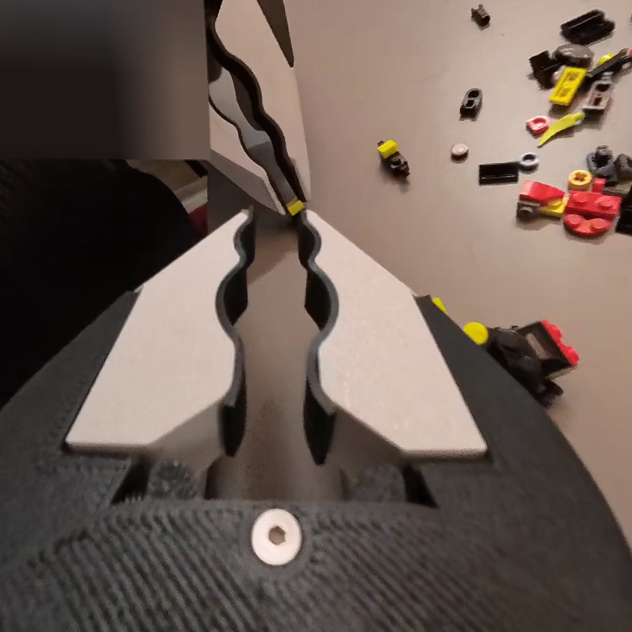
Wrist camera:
Measured in 3D, the distance from the point at (520, 202) to the point at (322, 113) is 131 mm.
Measured in 3D, the distance from the point at (470, 182) to the point at (433, 263) is 45 mm.
Measured in 3D, the distance from the point at (606, 488) to the point at (337, 155) is 180 mm.
The point at (337, 155) has a depth from the camera of 226 mm.
Between the point at (436, 281) and the point at (322, 113), the one more in the foreground is the point at (436, 281).
The distance between the camera and the point at (470, 182) comes out to 193 mm.
Between the point at (606, 488) and the point at (433, 263), the one that comes first in depth is the point at (606, 488).
In camera coordinates, the point at (520, 202) has a depth of 174 mm.
